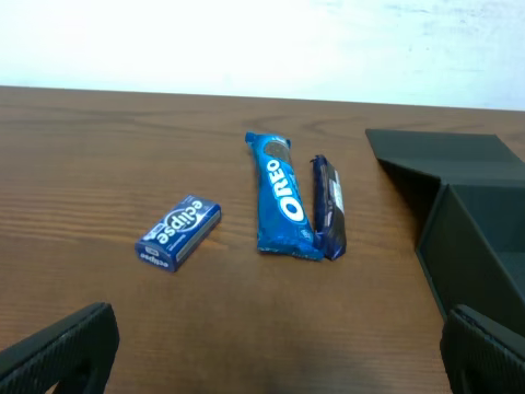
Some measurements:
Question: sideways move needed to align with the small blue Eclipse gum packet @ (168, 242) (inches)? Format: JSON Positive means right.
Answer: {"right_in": -3.5}

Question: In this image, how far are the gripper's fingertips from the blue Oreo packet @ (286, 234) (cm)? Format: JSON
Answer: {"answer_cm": 20.5}

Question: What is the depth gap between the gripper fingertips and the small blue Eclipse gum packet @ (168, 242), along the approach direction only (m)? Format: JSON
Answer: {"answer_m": 0.178}

